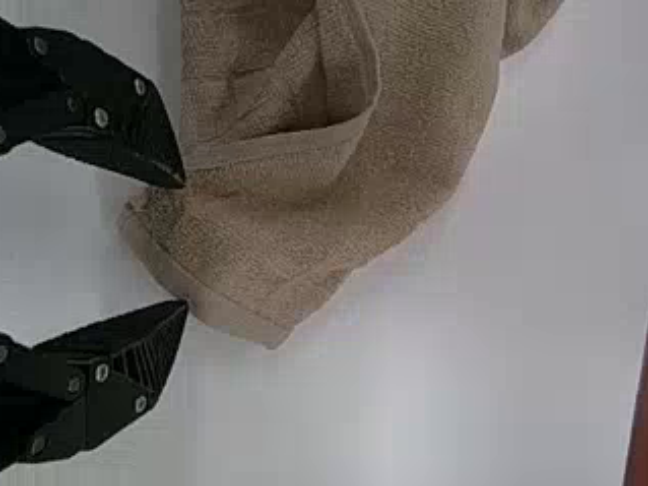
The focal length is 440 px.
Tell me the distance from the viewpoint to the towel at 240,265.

19.9 centimetres or so.

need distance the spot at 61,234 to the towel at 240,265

Estimated: 8.3 centimetres.

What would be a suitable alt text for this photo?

Black gripper jaws are positioned around the corner of a crumpled brown towel on a pale surface.

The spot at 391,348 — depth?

27.8 centimetres, roughly.

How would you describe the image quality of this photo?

Low resolution and slightly blurry

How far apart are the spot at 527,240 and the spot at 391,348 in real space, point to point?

I get 13.5 centimetres.

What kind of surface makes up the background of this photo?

It is a plain, smooth, whitish-grey surface.

